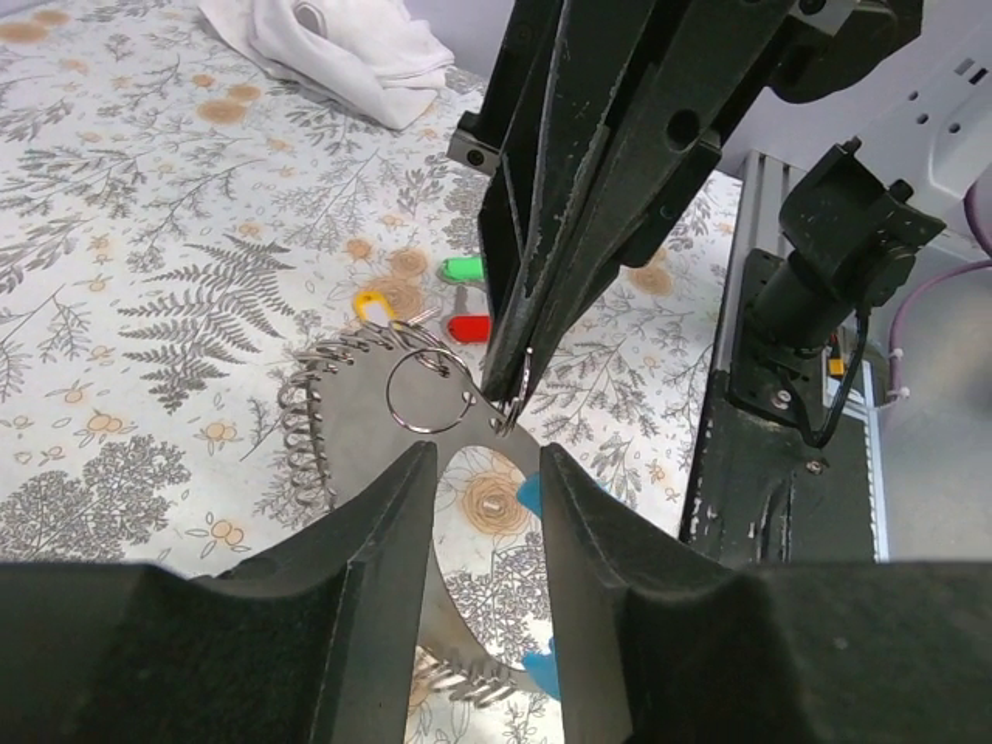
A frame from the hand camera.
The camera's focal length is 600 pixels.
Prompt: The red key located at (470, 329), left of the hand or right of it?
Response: In the photo, the red key located at (470, 329) is found to the left of the gripper.

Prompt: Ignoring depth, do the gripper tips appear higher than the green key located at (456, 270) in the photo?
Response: No.

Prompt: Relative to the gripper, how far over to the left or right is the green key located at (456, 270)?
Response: The TCP must translate sideways to align with the green key located at (456, 270), by 2.8 centimeters to the left.

